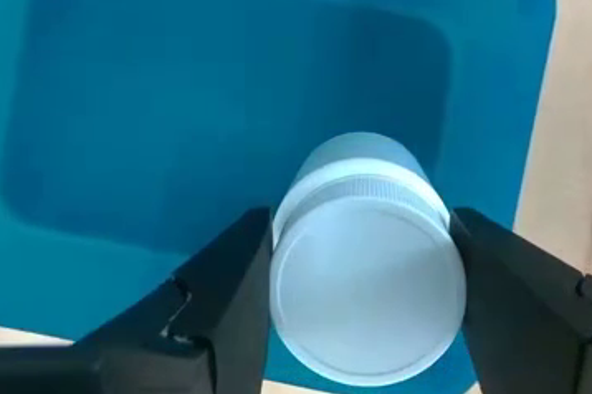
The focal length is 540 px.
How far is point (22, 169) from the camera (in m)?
0.209
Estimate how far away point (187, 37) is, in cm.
20.8
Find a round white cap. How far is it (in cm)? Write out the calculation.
Location: (369, 295)
Endpoints: (368, 196), (368, 384)
Size in pixels = 384 - 196 = 188 px
Physical size ≈ 3.5 cm
Distance = focal length · physical size / size in pixels = 540 · 3.5 / 188 = 10.1 cm
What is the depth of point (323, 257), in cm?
9.5
